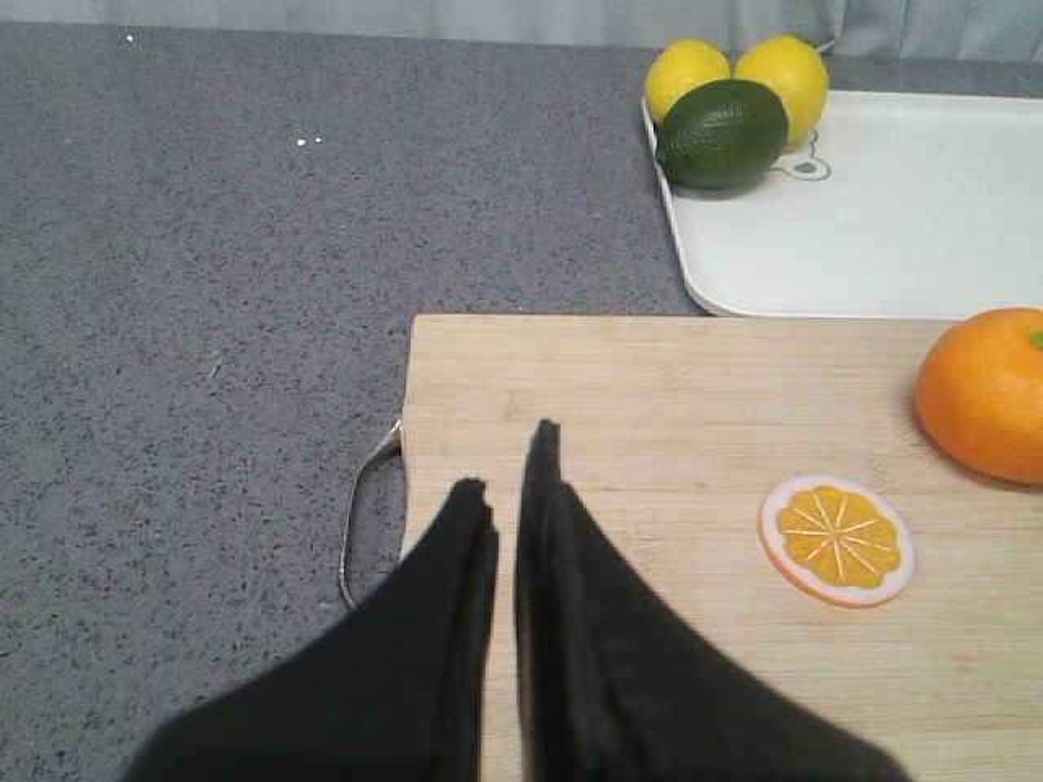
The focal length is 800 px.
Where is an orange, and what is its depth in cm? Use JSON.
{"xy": [980, 383], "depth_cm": 32.4}
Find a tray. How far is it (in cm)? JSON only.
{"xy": [903, 212], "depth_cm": 51.7}
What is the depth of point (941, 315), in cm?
44.0
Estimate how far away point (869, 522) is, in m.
0.319
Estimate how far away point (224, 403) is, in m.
0.370
